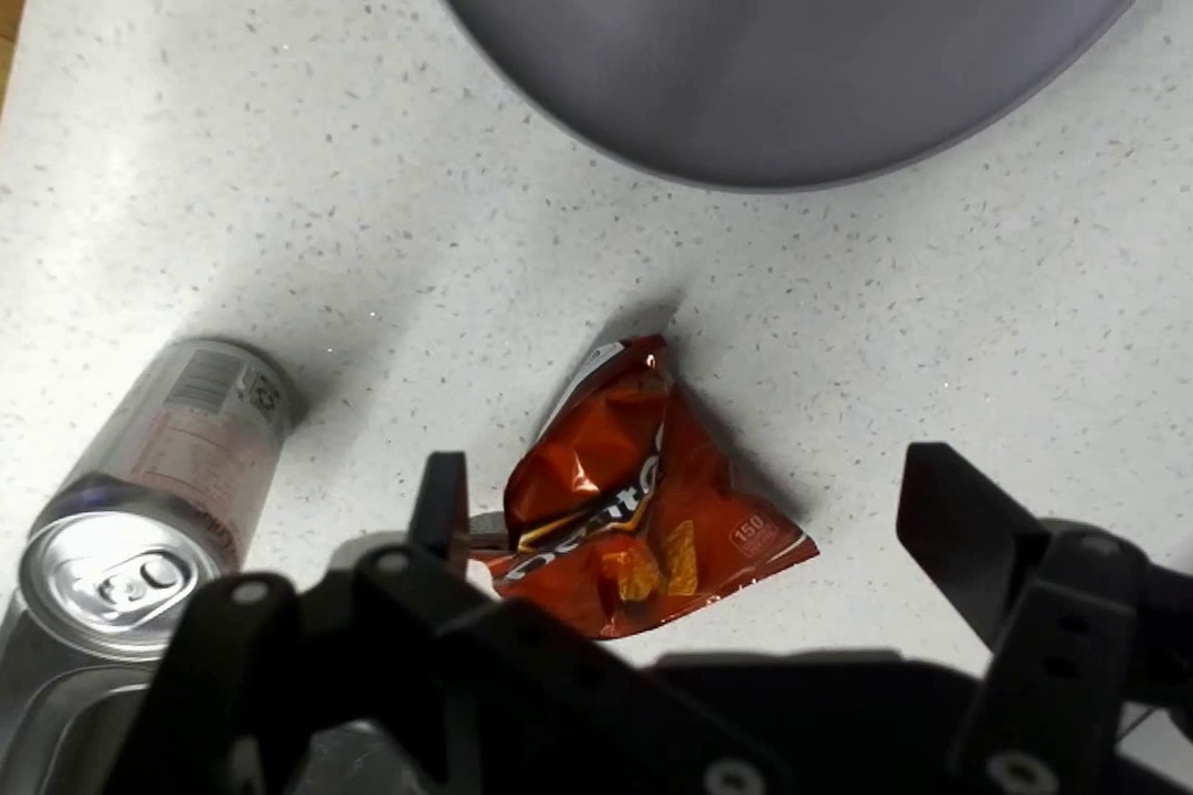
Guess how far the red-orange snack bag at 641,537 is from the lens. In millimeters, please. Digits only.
300
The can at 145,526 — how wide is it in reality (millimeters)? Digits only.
55
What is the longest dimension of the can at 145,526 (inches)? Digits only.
4
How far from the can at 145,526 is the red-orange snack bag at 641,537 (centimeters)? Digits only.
17
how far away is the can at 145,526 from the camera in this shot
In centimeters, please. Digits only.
21
